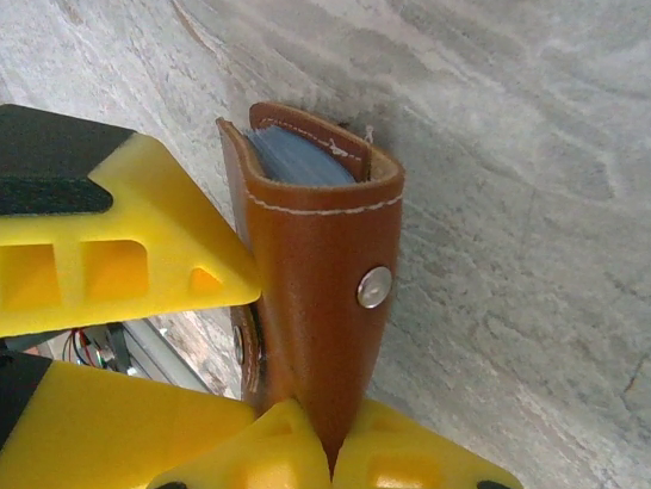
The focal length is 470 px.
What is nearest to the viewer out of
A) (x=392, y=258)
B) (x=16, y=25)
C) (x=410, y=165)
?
(x=392, y=258)

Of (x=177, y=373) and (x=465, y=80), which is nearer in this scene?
(x=465, y=80)

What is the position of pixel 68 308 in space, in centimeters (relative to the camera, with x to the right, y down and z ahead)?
(-4.2, 1.0, 7.5)

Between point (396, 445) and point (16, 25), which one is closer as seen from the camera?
point (396, 445)

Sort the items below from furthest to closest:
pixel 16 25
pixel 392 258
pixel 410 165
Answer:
pixel 16 25 → pixel 410 165 → pixel 392 258

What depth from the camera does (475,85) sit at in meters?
0.080

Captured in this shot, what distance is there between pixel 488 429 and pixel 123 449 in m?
0.085

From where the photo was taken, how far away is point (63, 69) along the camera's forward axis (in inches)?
8.87

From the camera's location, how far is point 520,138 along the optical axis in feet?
0.253

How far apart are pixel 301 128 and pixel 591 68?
0.057 meters

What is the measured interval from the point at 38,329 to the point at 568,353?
0.092 m

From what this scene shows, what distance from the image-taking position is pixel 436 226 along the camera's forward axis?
9.7 centimetres

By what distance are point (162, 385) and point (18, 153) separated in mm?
75

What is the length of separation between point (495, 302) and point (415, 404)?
1.79 inches

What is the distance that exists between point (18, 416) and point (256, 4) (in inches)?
4.52

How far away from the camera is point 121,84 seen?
0.184m

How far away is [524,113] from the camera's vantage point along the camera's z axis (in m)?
0.075

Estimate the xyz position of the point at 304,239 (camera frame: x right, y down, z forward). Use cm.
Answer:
(-0.3, -0.1, 6.3)

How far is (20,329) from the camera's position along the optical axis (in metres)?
0.073

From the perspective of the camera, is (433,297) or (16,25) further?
(16,25)

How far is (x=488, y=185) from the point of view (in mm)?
85

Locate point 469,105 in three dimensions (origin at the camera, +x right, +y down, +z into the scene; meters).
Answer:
(0.025, -0.024, 0.082)

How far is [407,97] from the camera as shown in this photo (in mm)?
90
